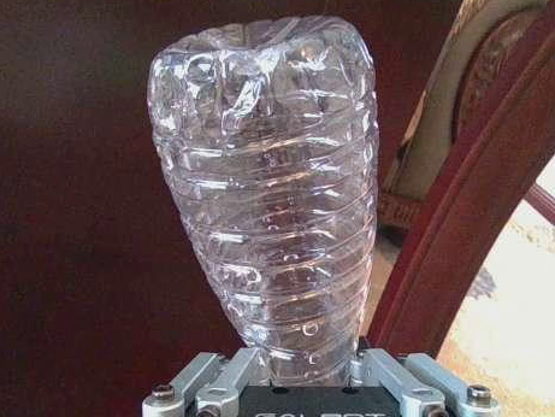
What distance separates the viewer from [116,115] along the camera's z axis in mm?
725

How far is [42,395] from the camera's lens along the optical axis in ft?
1.81

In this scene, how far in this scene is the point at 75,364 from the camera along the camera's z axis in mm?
601

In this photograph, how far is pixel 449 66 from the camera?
106.0 centimetres

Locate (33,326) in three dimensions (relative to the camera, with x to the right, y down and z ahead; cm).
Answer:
(-33.4, 16.1, 63.4)

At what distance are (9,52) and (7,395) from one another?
44.1 centimetres

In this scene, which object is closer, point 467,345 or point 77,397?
point 77,397

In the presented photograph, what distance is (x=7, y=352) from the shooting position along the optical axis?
1.938ft

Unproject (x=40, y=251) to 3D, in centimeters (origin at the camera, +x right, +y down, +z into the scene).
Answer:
(-35.5, 6.4, 70.2)

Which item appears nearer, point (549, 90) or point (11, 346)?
point (549, 90)

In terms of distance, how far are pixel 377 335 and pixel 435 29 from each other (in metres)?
0.46

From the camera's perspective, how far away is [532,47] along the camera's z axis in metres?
0.33

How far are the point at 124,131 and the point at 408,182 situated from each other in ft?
2.31

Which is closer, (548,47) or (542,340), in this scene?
(548,47)

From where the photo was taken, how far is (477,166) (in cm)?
38.4

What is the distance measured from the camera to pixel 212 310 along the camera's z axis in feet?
2.47

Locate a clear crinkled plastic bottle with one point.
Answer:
(264, 186)

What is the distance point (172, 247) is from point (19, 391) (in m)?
0.31
